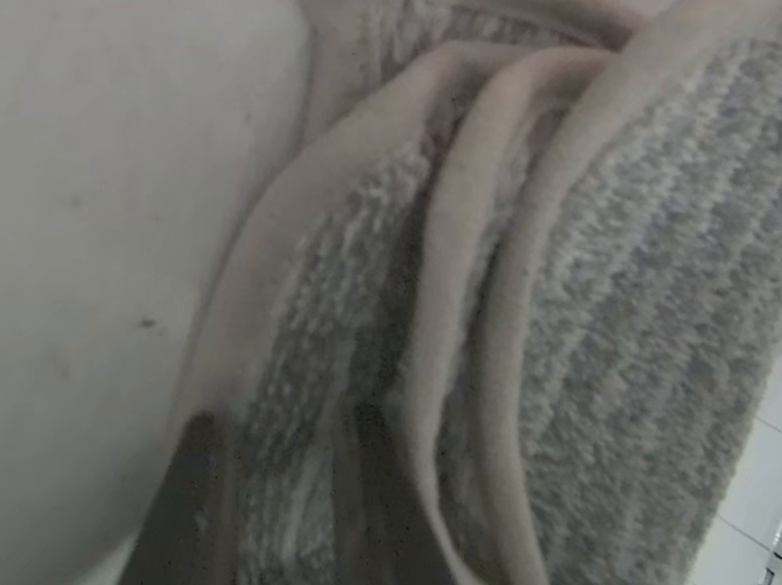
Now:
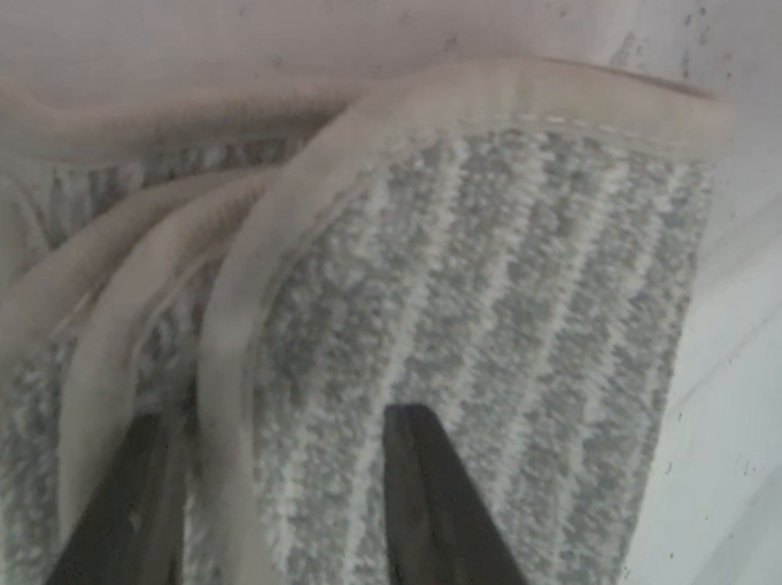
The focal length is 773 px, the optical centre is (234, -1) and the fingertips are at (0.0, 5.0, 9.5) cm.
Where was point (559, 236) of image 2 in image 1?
[775, 153]
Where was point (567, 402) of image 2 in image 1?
[731, 318]
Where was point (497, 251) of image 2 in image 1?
[730, 156]
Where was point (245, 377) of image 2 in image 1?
[545, 235]
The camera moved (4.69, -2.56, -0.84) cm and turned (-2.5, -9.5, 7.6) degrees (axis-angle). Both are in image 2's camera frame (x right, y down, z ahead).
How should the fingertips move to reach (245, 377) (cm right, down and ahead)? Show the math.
In image 1: (545, 235)
Lens distortion: small
Without the rotation = (545, 235) rotated by (2.5, 9.5, -7.6) degrees = (731, 163)
Disparity in x = 731 − 245 = 486 px
Pixels from centre = 731 − 234 = 497 px
Depth = (focal length × move right − pixels from centre × move ahead) ÷ disparity = (773 × 4.69 − 497 × (-0.84)) ÷ 486 = (3625.37 − (-417.48)) ÷ 486 = 4042.85 ÷ 486 = 8.3 cm
Right of the camera ≈ 0.1 cm
Down from the camera ≈ 3.8 cm
From the fingertips = (right, down, depth) − fingertips = (0.1, 3.8, 8.3) − (0.0, 5.0, 9.5) = (0.1, -1.2, -1.2) cm
Is that point where the fingertips would close? maybe
